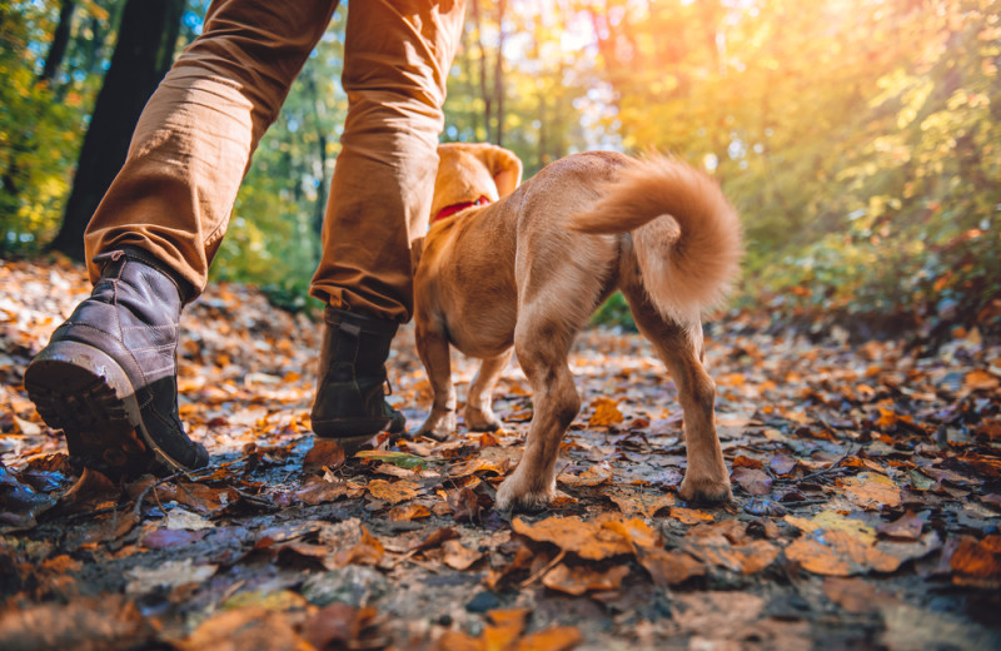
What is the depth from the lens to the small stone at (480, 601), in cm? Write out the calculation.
Opposite edges: (466, 609), (497, 596)
Physical size parallel to the image plane ≈ 2.6 cm
Size in the image = √((497 − 466)² + (609 − 596)²) = 34 px
Focal length ≈ 740 px
Distance = focal length × physical size / size in the image = 740 × 2.6 / 34 = 56.6 cm
